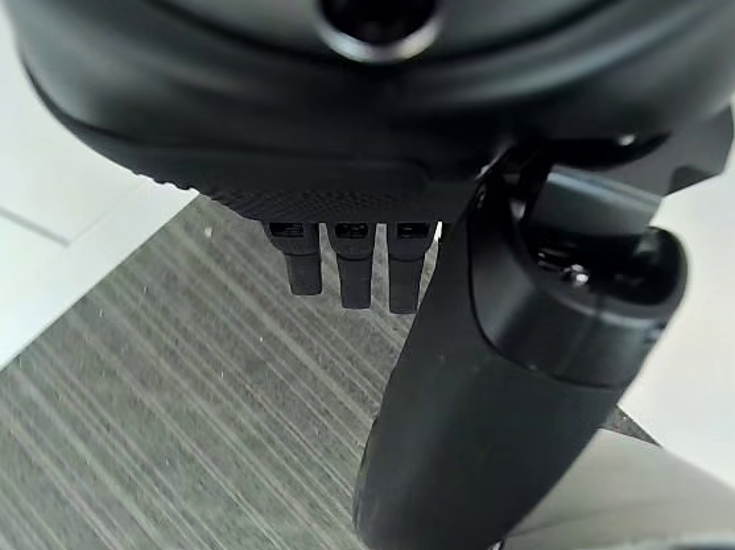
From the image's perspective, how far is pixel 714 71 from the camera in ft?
0.139

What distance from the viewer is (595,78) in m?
0.043

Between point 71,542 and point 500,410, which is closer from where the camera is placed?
point 500,410

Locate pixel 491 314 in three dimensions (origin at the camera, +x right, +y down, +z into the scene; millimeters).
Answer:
(18, 6, 56)

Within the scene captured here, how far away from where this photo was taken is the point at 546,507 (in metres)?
0.083

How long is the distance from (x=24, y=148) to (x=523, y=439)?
51.3 cm

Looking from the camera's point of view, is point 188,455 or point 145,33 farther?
point 188,455

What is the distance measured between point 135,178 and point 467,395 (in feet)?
1.889

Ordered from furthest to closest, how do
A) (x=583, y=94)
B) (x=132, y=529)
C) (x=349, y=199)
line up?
(x=132, y=529), (x=349, y=199), (x=583, y=94)

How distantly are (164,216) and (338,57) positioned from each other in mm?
648

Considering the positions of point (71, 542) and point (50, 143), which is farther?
point (71, 542)

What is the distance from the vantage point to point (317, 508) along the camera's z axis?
0.531m

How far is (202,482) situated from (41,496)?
0.219 meters

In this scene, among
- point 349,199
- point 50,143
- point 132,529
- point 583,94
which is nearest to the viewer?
point 583,94

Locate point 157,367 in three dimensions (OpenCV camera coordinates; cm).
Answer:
(-29.5, 13.2, 58.0)

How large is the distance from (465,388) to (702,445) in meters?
0.526

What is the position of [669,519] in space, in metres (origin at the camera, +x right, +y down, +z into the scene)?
(0.064, 0.052, 0.079)

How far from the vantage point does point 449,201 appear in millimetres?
67

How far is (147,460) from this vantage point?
0.554m

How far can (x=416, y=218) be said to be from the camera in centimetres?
7.9

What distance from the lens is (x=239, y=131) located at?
5.4cm

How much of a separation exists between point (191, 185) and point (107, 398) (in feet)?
2.075

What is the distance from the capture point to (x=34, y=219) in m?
0.468
